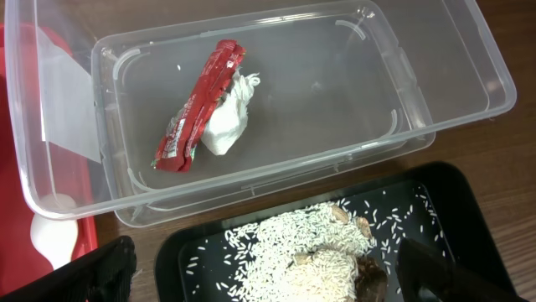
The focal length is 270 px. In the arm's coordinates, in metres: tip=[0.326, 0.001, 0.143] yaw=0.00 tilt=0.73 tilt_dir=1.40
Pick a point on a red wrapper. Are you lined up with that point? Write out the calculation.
Red wrapper: at (197, 104)
Going straight down, the gripper lands at: (240, 239)
Offset right in the image ≈ -0.041 m
Offset up in the image ≈ 0.105 m
Image right, in the arm's axes = (cos(yaw), sin(yaw)) = (cos(0.00), sin(0.00)) = (1.000, 0.000)
Image up, in the arm's axes = (-sin(yaw), cos(yaw)) = (0.000, 1.000)
Move = offset right × image right + offset up × image up = -0.041 × (1.000, 0.000) + 0.105 × (0.000, 1.000) = (-0.041, 0.105) m
New position = tip + move = (0.326, 0.001) + (-0.041, 0.105) = (0.285, 0.106) m
Distance to move = √((-0.041)² + 0.105²) = 0.113 m
Lined up (within 0.02 m)? 0.113 ≥ 0.02, so no
